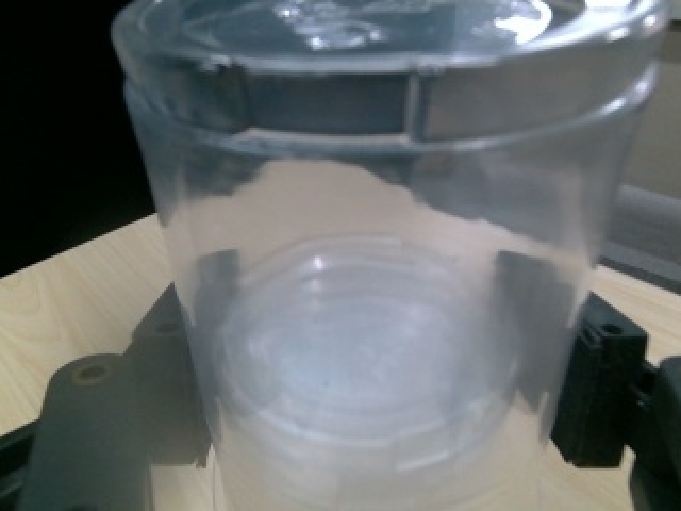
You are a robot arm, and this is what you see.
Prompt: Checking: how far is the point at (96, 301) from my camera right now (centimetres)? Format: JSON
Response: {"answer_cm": 36.3}

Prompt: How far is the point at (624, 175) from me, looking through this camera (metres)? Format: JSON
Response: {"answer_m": 1.399}

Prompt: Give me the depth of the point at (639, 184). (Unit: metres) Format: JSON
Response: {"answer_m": 1.381}

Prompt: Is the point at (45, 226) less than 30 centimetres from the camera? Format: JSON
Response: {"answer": false}

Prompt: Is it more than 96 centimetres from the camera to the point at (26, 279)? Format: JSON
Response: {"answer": false}

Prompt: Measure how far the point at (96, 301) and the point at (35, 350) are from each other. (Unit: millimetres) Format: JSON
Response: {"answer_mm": 57}

